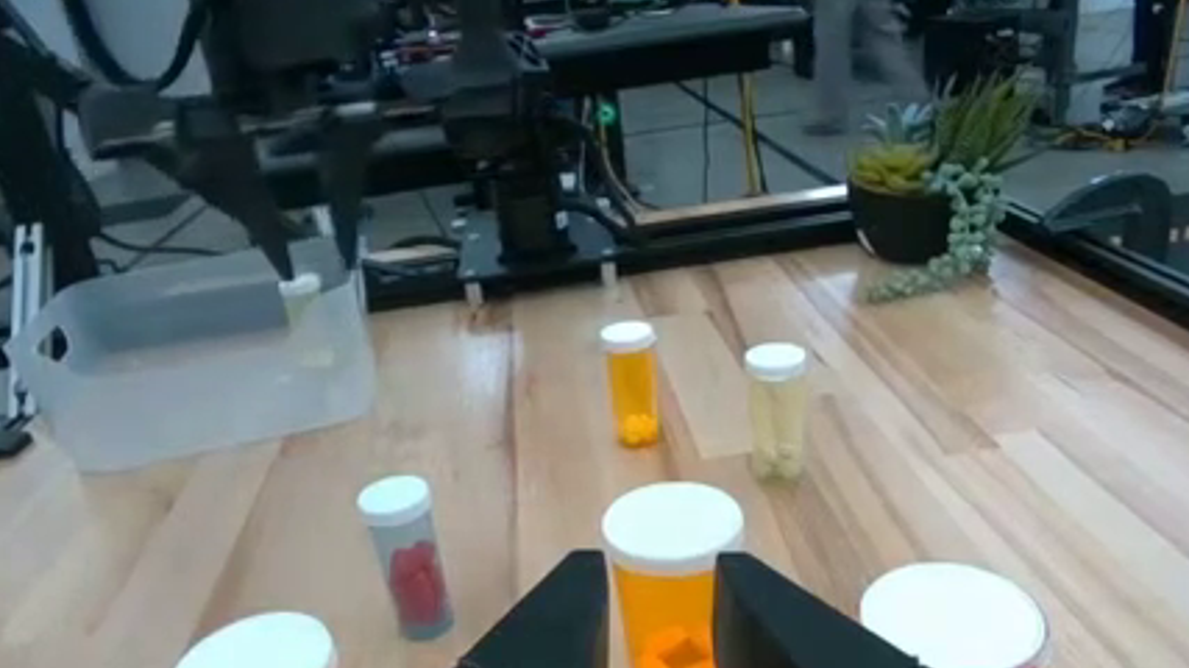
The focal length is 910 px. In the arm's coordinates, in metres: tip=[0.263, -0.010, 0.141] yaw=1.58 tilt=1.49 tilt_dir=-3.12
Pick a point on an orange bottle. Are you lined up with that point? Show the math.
Orange bottle: at (675, 588)
Going straight down, the gripper lands: below the image
Gap right in the image ≈ 0.007 m
Gap up in the image ≈ 0.140 m
Image right, in the arm's axes = (cos(yaw), sin(yaw)) = (cos(1.58), sin(1.58)) = (-0.009, 1.000)
Image up, in the arm's axes = (-sin(yaw), cos(yaw)) = (-1.000, -0.009)
Move = gap right * image right + gap up * image up = 0.007 * (-0.009, 1.000) + 0.140 * (-1.000, -0.009) = (-0.140, 0.006) m
Target = tip + move = (0.263, -0.010) + (-0.140, 0.006) = (0.123, -0.004) m
Distance to move = sqrt((-0.140)^2 + 0.006^2) = 0.140 m
Lined up (within 0.02 m)? 0.140 >= 0.02, so no
